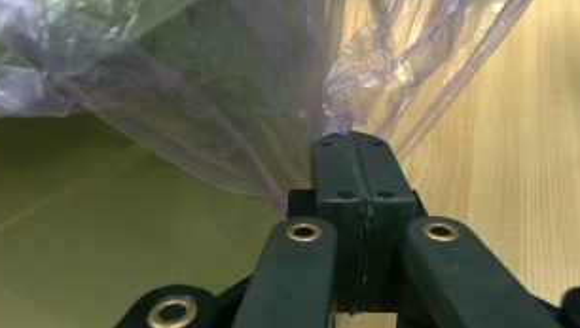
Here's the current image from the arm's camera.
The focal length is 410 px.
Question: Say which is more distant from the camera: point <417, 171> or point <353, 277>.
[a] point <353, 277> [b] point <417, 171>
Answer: [b] point <417, 171>

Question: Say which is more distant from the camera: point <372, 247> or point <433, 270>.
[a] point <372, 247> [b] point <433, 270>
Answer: [a] point <372, 247>

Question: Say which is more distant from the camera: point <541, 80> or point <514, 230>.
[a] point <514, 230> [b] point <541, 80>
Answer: [b] point <541, 80>

